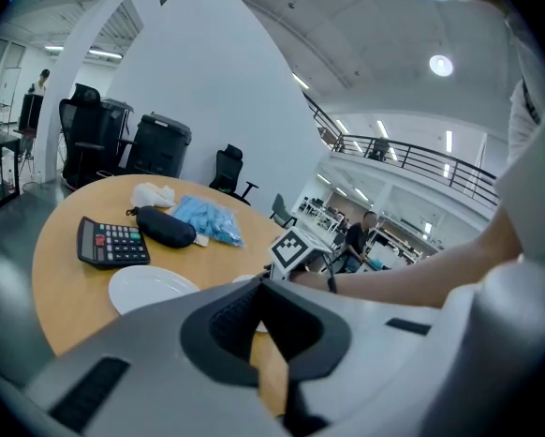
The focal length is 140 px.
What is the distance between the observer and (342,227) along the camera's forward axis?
5.232 m

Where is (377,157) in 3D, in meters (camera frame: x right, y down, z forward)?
(3.064, -1.711, 3.391)

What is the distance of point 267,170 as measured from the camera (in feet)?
8.015

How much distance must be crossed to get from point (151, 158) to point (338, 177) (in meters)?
5.597

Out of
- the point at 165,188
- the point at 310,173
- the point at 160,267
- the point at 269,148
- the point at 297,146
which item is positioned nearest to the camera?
the point at 160,267

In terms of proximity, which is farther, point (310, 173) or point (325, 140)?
point (325, 140)

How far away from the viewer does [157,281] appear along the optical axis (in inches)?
8.12

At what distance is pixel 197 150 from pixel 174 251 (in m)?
1.956

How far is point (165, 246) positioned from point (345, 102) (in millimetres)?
6134

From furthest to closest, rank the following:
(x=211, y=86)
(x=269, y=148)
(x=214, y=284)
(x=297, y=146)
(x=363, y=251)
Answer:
(x=297, y=146), (x=269, y=148), (x=363, y=251), (x=211, y=86), (x=214, y=284)

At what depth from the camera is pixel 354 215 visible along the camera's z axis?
17.751ft

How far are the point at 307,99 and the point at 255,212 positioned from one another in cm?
447.6

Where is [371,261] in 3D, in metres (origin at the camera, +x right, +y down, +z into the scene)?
(1.105, 0.483, 1.403)

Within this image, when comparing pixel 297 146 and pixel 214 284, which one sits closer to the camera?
pixel 214 284

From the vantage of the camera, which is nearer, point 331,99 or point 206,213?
point 206,213

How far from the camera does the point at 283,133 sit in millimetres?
2228

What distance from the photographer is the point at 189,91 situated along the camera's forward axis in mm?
1263

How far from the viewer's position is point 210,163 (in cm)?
191.2

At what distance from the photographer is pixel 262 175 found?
2.454 meters

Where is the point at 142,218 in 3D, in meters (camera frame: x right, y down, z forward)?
(-0.306, 0.003, 0.258)

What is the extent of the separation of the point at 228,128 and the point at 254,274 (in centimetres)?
211.1

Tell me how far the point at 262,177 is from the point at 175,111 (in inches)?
67.87

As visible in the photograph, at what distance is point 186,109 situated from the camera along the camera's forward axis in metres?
1.374
